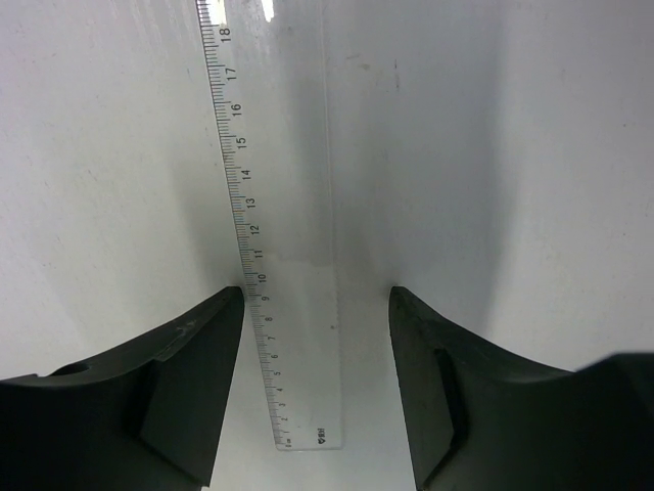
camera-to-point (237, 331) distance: 14.4 centimetres.
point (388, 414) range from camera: 18.2 centimetres.
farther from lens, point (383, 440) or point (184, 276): Point (383, 440).
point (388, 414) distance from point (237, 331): 8.4 centimetres.
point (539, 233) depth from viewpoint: 13.7 centimetres.
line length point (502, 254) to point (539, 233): 1.4 centimetres.
